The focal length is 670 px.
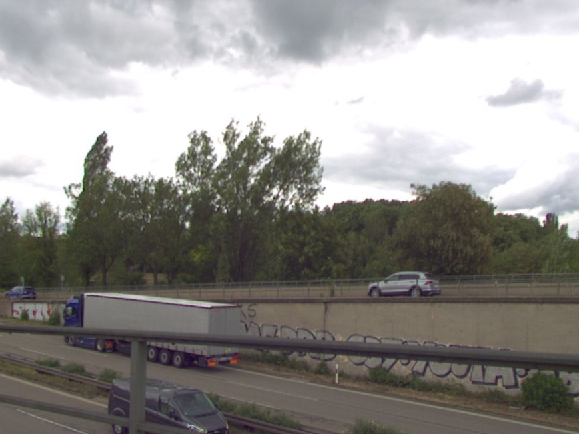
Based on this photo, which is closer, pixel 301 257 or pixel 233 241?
pixel 301 257

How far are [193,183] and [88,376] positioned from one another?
35.7m

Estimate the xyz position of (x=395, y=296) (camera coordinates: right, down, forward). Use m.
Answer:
(6.44, 4.76, 41.20)

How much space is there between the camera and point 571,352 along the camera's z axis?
3196 cm

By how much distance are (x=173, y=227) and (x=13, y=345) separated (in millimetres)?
23843

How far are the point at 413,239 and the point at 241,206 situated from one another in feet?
62.8

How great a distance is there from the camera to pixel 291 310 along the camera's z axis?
42.4 m

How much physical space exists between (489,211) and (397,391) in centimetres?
1596

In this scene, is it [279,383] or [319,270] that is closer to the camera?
[279,383]

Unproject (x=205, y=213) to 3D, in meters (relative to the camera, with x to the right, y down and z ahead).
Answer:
(-8.17, -0.40, 64.47)

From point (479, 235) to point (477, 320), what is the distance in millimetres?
12170

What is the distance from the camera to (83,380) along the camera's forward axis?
3184cm

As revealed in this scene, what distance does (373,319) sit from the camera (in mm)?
38692

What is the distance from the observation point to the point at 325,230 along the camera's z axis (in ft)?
180

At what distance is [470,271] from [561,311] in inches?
511

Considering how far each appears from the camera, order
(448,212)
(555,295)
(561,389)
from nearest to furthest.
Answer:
(561,389), (555,295), (448,212)

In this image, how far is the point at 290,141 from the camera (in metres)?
65.2

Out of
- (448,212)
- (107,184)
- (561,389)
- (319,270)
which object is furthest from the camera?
(107,184)

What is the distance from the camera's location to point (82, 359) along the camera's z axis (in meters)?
43.4

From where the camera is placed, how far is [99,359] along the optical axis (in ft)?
145

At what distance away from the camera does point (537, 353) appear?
108ft

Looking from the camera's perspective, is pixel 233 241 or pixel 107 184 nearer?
pixel 233 241

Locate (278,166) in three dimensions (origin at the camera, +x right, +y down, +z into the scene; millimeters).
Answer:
(-1165, -4746, 65600)
